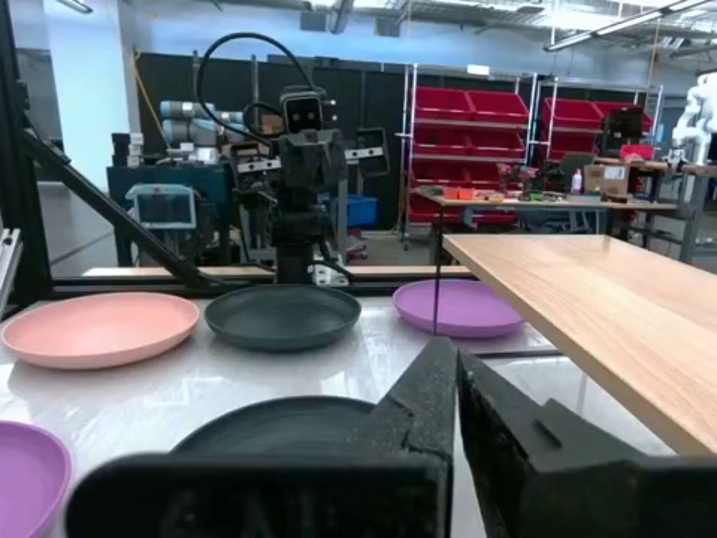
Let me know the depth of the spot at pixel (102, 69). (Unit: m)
3.807 m
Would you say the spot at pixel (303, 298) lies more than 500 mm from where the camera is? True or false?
true
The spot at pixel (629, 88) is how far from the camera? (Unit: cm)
406.6 cm
